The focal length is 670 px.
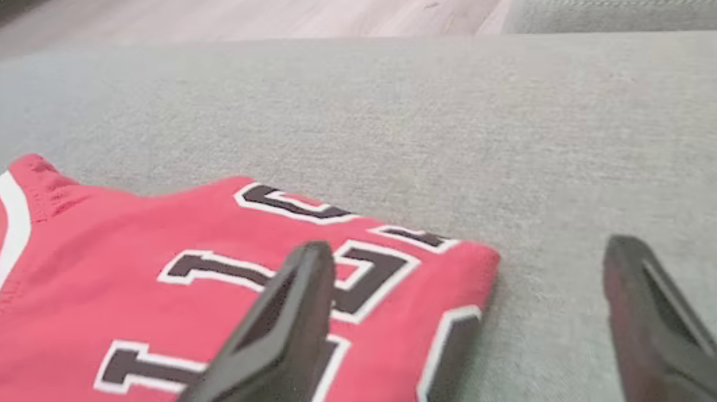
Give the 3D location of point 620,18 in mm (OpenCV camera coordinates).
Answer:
(193, -136, 475)

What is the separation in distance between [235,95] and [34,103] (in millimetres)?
153

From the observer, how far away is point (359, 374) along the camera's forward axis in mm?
157

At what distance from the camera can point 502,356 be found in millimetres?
179

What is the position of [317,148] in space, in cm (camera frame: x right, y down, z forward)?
(-1.7, -2.3, 29.7)

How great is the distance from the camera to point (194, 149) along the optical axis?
32.9 cm

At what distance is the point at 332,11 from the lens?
1.53 m

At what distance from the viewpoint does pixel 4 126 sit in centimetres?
42.9

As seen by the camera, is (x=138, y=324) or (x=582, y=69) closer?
(x=138, y=324)

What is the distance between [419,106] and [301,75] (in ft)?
0.33

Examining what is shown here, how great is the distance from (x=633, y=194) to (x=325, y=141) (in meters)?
0.14

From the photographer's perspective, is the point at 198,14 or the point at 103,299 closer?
the point at 103,299

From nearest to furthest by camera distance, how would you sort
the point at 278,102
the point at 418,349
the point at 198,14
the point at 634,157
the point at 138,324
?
1. the point at 418,349
2. the point at 138,324
3. the point at 634,157
4. the point at 278,102
5. the point at 198,14

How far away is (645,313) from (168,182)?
0.25 meters

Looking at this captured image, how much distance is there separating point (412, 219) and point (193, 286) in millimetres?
80

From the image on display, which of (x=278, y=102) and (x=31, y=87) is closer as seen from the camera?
(x=278, y=102)

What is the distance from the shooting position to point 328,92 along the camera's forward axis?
13.79 inches

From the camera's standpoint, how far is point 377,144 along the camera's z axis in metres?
0.29

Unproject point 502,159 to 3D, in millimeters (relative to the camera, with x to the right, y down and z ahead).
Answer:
(55, -16, 253)

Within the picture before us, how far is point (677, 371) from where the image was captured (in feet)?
0.25

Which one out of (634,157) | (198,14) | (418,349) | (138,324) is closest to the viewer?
(418,349)

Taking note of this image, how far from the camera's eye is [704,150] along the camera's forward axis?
22.4 cm

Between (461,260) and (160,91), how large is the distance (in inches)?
11.12
